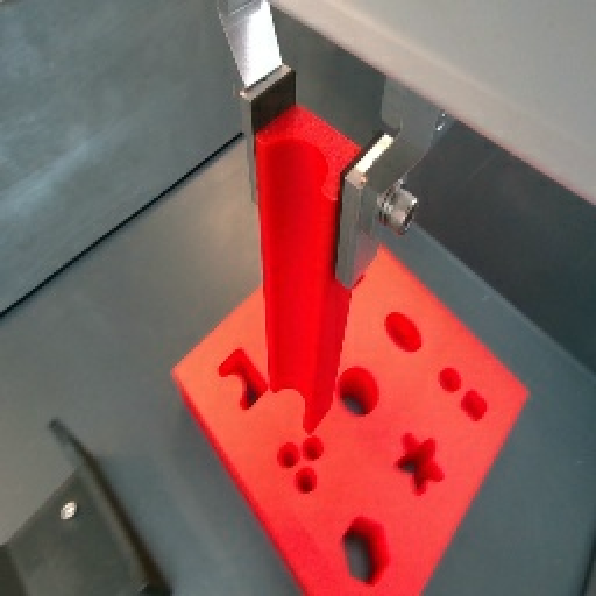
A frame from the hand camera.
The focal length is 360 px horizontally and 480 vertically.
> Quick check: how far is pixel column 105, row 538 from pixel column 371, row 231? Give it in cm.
approx 30.2 centimeters
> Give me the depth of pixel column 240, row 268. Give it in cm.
About 42.8 centimeters.
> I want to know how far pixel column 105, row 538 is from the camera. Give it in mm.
Around 294 millimeters.
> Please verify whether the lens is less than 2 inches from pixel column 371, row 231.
No.
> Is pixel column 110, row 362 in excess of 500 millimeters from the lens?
No.
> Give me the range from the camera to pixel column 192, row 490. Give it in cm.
Pixel column 192, row 490 sits about 32.2 centimeters away.
